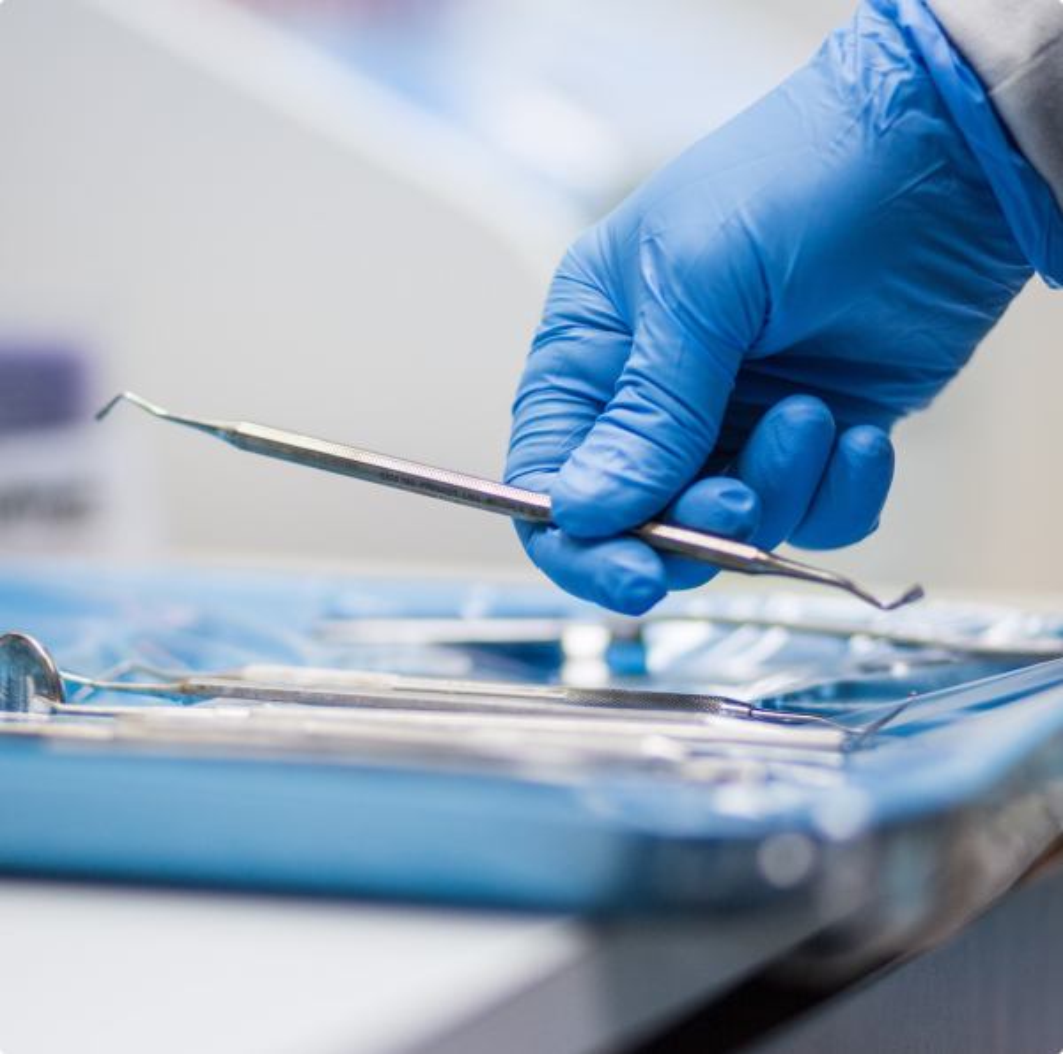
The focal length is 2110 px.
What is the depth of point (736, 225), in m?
0.460
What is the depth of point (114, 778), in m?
0.335
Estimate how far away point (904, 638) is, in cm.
50.7
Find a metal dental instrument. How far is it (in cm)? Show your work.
Position in the image: (500, 498)
Endpoints: (110, 406), (918, 597)
Apparent size = √((918 - 110)² + (597 - 406)²) = 830 px
Physical size ≈ 16.7 cm
Distance = focal length · physical size / apparent size = 2110 · 16.7 / 830 = 42.5 cm
